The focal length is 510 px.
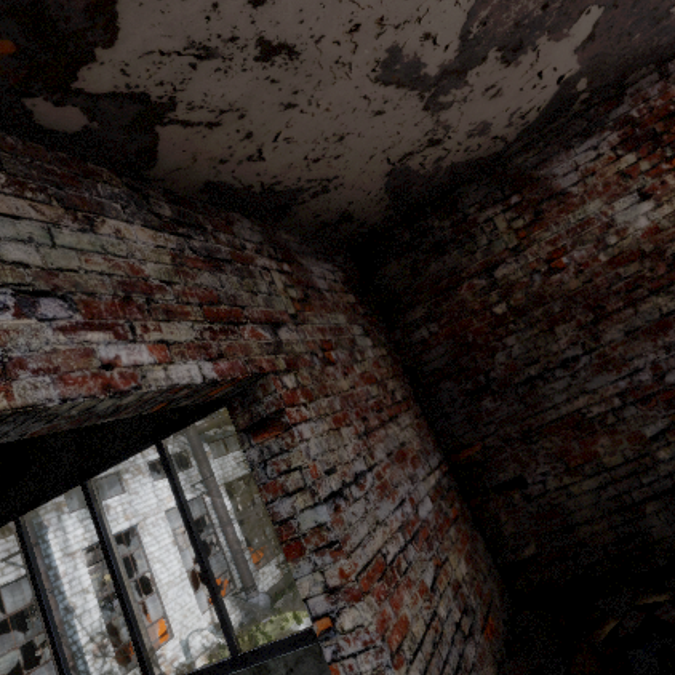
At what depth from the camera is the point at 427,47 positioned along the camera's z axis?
2254 mm

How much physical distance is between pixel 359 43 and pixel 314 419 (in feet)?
5.88

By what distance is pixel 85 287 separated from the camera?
1867 millimetres

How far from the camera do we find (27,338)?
1605 millimetres

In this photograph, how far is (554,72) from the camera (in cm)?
292

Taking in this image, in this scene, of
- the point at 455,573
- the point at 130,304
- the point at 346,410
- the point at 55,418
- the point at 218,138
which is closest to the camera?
the point at 55,418

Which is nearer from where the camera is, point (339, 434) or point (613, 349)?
point (339, 434)

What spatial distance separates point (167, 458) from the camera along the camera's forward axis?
355 cm

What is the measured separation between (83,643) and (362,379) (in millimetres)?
22994

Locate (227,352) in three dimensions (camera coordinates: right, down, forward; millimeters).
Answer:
(-473, 61, 2371)

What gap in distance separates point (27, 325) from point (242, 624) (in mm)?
28420

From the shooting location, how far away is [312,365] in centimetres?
298

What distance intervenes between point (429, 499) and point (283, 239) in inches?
79.3

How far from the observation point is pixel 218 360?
229 centimetres

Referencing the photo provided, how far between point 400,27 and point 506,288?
2385mm

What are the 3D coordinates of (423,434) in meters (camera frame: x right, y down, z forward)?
(0.68, 0.74, 3.98)

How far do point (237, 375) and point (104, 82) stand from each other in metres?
1.23

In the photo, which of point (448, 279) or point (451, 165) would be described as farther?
point (448, 279)

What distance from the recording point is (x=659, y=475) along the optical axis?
3.54 m

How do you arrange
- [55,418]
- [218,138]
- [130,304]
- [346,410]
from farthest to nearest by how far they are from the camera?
[346,410] > [218,138] > [130,304] > [55,418]

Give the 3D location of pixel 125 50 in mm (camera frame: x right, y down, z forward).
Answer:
(-688, -949, 1718)

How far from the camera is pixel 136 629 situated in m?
3.68

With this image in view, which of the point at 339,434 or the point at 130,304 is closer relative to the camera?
the point at 130,304
